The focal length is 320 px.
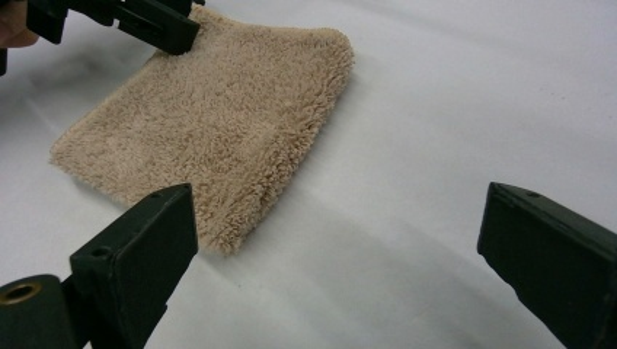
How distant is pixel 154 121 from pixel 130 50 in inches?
4.38

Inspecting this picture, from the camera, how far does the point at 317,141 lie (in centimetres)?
16.2

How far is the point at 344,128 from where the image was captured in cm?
16.3

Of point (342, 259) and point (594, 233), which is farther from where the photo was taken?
point (342, 259)

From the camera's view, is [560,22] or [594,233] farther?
[560,22]

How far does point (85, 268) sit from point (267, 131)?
104 mm

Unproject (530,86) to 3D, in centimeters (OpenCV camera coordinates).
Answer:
(11.1, -4.4, 15.7)

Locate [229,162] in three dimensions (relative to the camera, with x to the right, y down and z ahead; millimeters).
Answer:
(-36, -6, 146)

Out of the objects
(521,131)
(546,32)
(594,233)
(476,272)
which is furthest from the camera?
(546,32)

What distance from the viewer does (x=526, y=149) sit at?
13.9cm

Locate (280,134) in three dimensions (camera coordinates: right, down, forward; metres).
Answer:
(-0.013, -0.018, 0.147)

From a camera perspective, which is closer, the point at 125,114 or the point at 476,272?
the point at 476,272

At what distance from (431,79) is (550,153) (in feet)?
0.220

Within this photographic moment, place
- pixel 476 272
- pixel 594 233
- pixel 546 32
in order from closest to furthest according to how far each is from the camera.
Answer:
pixel 594 233 < pixel 476 272 < pixel 546 32

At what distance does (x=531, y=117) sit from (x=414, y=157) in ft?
0.194

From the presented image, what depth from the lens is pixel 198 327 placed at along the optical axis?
0.123 metres

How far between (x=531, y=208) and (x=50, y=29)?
248mm

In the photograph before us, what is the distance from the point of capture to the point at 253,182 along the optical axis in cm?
13.8

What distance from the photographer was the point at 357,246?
0.130m

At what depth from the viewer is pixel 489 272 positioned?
4.56 inches

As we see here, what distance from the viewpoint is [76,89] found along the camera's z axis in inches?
8.83

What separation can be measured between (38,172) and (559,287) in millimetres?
245

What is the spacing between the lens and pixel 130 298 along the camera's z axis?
6.0 cm
